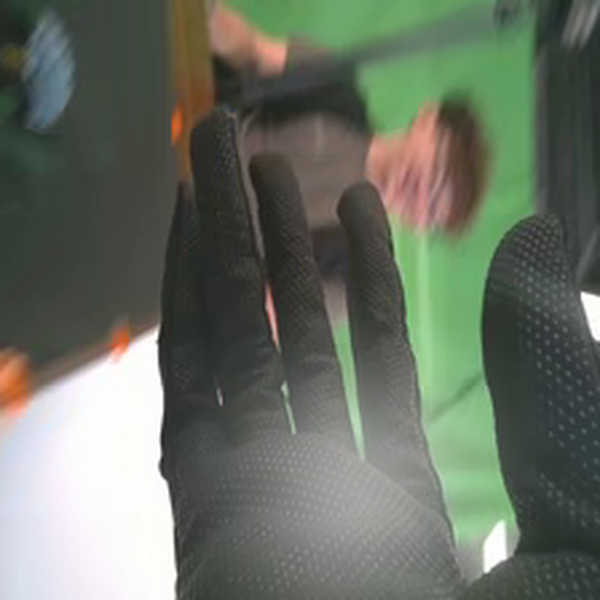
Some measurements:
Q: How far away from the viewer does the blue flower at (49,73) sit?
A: 0.183m
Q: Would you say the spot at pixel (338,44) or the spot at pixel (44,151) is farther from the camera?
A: the spot at pixel (338,44)
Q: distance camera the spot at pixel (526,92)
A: 1.219m
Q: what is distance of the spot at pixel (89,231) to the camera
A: 0.223m
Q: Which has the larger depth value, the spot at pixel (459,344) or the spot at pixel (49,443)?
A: the spot at pixel (459,344)
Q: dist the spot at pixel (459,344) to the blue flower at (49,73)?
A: 1.410m
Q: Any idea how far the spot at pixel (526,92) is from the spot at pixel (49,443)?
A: 1.573m
